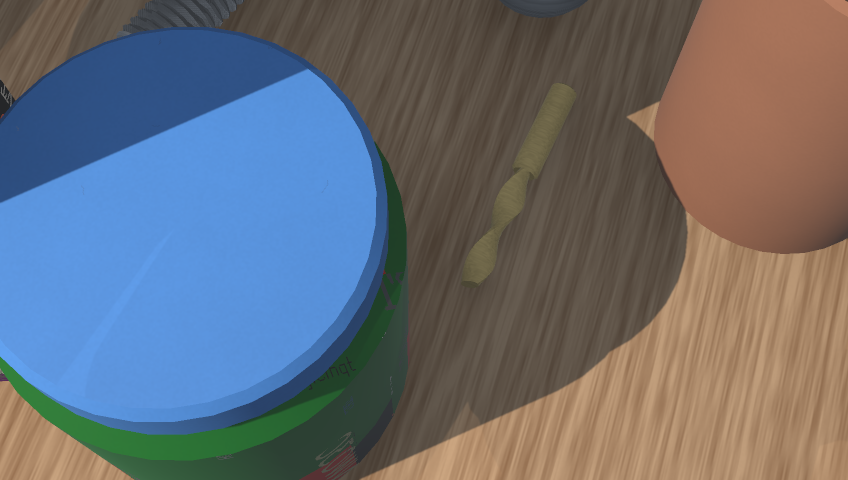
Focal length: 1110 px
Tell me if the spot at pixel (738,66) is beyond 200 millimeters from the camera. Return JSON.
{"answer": true}
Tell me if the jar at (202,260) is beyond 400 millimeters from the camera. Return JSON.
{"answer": false}
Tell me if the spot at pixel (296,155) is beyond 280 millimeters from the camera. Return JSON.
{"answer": false}
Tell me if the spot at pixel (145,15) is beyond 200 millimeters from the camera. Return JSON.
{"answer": true}
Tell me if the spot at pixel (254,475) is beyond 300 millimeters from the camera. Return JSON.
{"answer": false}
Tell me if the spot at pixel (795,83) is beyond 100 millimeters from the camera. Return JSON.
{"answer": true}
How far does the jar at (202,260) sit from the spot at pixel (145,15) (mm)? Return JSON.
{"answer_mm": 136}
